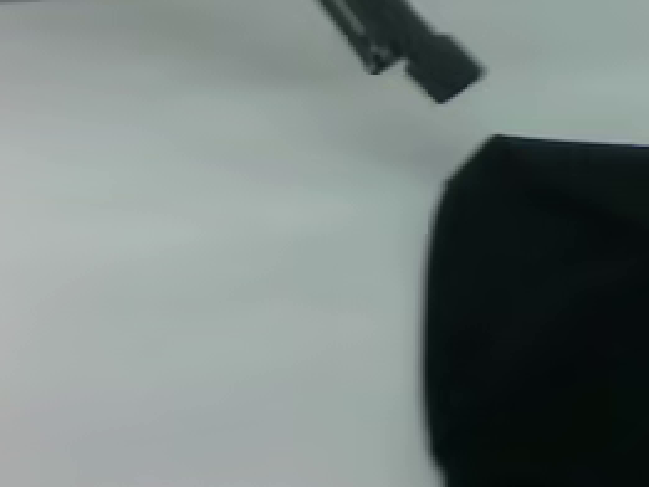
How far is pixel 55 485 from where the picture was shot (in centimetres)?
36.5

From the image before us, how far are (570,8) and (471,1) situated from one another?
4.9 centimetres

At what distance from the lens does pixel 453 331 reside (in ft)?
1.379

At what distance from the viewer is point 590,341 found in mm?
414

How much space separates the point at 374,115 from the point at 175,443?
240mm

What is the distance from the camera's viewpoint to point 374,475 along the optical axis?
0.365 meters

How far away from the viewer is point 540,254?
0.462 m

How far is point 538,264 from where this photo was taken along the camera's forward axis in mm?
455

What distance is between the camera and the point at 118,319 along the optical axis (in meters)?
0.439

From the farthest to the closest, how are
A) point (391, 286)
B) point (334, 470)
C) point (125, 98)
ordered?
1. point (125, 98)
2. point (391, 286)
3. point (334, 470)

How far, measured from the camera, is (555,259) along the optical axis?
459 millimetres

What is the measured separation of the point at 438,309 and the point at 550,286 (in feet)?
0.121

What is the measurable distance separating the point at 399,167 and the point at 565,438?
0.187 metres

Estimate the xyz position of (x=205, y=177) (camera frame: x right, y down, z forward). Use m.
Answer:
(-0.042, -0.023, 0.535)

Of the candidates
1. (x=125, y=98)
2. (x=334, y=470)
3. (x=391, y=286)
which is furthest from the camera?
(x=125, y=98)

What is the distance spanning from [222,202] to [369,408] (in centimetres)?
14.2

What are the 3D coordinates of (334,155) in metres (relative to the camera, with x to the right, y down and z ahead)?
(0.004, -0.032, 0.553)

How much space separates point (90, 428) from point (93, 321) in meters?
0.058

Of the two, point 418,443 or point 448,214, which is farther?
point 448,214

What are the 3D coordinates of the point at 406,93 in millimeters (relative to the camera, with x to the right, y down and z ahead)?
(33, -61, 611)

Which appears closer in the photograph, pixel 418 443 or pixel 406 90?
pixel 418 443

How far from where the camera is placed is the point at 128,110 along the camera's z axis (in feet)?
1.953
